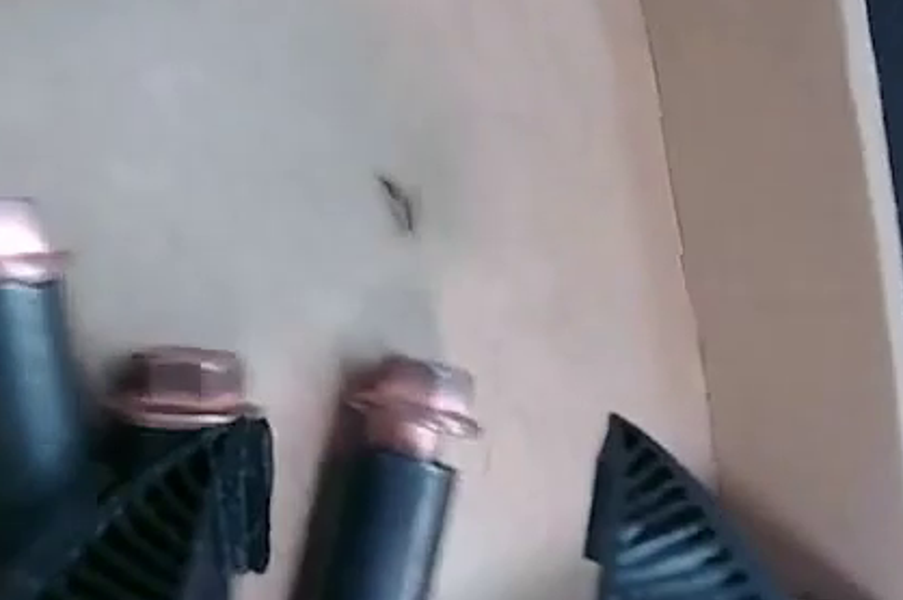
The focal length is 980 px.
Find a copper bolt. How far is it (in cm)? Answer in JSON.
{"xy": [173, 387], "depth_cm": 13.5}
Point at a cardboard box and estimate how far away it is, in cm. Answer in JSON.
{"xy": [178, 7], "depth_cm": 15.2}
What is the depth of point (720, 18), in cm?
19.0
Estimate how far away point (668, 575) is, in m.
0.097
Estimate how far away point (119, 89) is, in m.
0.148
